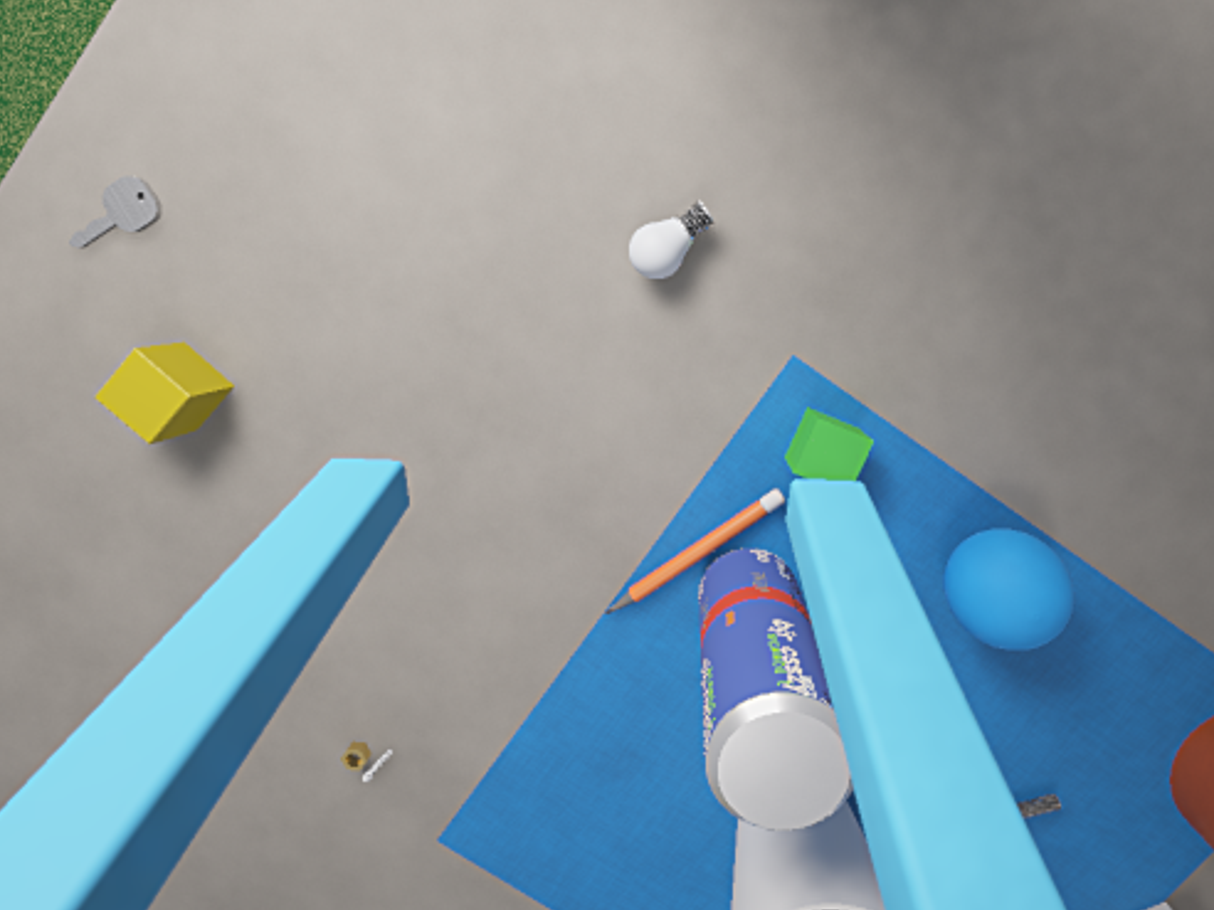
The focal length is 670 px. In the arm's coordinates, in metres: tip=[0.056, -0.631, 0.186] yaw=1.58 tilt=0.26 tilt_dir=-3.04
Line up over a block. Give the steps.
Block: pixel (827, 447)
Going straight down, the gripper lands at: (656, 352)
Gap right in the picture ≈ 0.083 m
Gap up in the picture ≈ -0.038 m
Picture right, in the arm's axes = (cos(yaw), sin(yaw)) = (cos(1.58), sin(1.58)) = (-0.009, 1.000)
Picture up, in the arm's axes = (-sin(yaw), cos(yaw)) = (-1.000, -0.009)
Move = gap right * picture right + gap up * picture up = 0.083 * (-0.009, 1.000) + (-0.038) * (-1.000, -0.009) = (0.037, 0.083) m
Target = tip + move = (0.056, -0.631) + (0.037, 0.083) = (0.093, -0.548) m
Distance to move = sqrt(0.037^2 + 0.083^2) = 0.091 m
Already lined up (within 0.02 m)? 0.091 >= 0.02, so no
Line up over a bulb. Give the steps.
Bulb: pixel (667, 242)
Going straight down, the gripper lands at: (656, 352)
Gap right in the picture ≈ 0.003 m
Gap up in the picture ≈ 0.053 m
Picture right, in the arm's axes = (cos(yaw), sin(yaw)) = (cos(1.58), sin(1.58)) = (-0.009, 1.000)
Picture up, in the arm's axes = (-sin(yaw), cos(yaw)) = (-1.000, -0.009)
Move = gap right * picture right + gap up * picture up = 0.003 * (-0.009, 1.000) + 0.053 * (-1.000, -0.009) = (-0.053, 0.003) m
Target = tip + move = (0.056, -0.631) + (-0.053, 0.003) = (0.003, -0.628) m
Distance to move = sqrt((-0.053)^2 + 0.003^2) = 0.053 m
Already lined up (within 0.02 m)? 0.053 >= 0.02, so no
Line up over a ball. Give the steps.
Ball: pixel (1007, 590)
Going straight down, the gripper lands at: (656, 352)
Gap right in the picture ≈ 0.163 m
Gap up in the picture ≈ -0.095 m
Picture right, in the arm's axes = (cos(yaw), sin(yaw)) = (cos(1.58), sin(1.58)) = (-0.009, 1.000)
Picture up, in the arm's axes = (-sin(yaw), cos(yaw)) = (-1.000, -0.009)
Move = gap right * picture right + gap up * picture up = 0.163 * (-0.009, 1.000) + (-0.095) * (-1.000, -0.009) = (0.094, 0.164) m
Target = tip + move = (0.056, -0.631) + (0.094, 0.164) = (0.150, -0.467) m
Distance to move = sqrt(0.094^2 + 0.164^2) = 0.189 m
Already lined up (within 0.02 m)? 0.189 >= 0.02, so no
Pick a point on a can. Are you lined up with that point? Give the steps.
Can: pixel (766, 696)
Going straight down, the gripper lands at: (656, 352)
Gap right in the picture ≈ 0.046 m
Gap up in the picture ≈ -0.101 m
Picture right, in the arm's axes = (cos(yaw), sin(yaw)) = (cos(1.58), sin(1.58)) = (-0.009, 1.000)
Picture up, in the arm's axes = (-sin(yaw), cos(yaw)) = (-1.000, -0.009)
Move = gap right * picture right + gap up * picture up = 0.046 * (-0.009, 1.000) + (-0.101) * (-1.000, -0.009) = (0.101, 0.047) m
Target = tip + move = (0.056, -0.631) + (0.101, 0.047) = (0.157, -0.584) m
Distance to move = sqrt(0.101^2 + 0.047^2) = 0.111 m
Lined up (within 0.02 m)? 0.111 >= 0.02, so no
